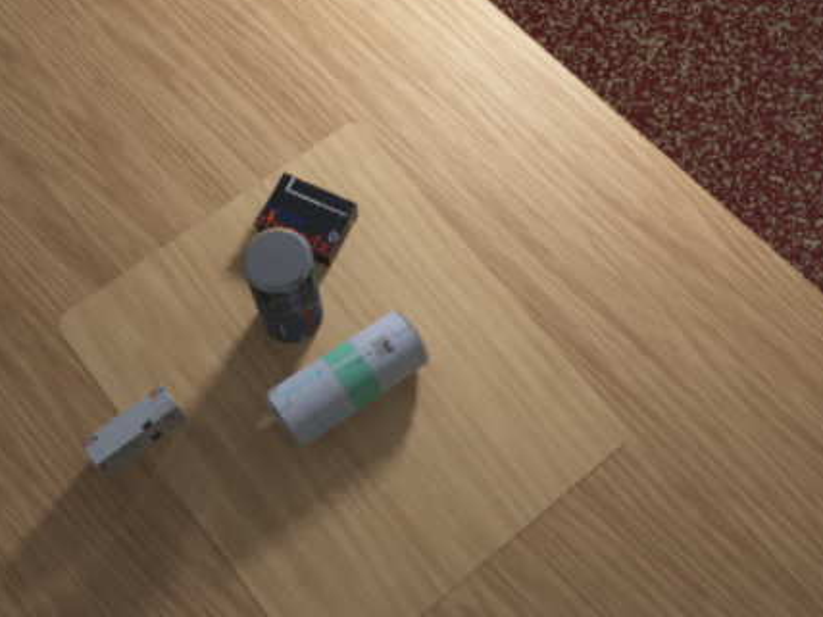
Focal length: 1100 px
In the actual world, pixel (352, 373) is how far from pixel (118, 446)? 19.0 cm
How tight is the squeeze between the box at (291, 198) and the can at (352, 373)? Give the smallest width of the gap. 7.3 cm
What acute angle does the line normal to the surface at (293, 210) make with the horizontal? 90 deg
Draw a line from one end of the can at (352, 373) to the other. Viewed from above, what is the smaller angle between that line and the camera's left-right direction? 35 deg
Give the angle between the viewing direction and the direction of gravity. 19 deg
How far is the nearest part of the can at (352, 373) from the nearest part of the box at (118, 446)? 6.5 cm
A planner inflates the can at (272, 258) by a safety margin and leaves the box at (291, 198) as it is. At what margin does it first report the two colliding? 2.7 cm
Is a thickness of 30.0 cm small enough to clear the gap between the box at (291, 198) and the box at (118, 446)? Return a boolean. false
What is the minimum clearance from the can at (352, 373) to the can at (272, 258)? 2.8 cm
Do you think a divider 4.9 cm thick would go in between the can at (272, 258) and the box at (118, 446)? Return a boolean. true
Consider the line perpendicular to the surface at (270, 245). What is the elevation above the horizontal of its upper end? 89 deg
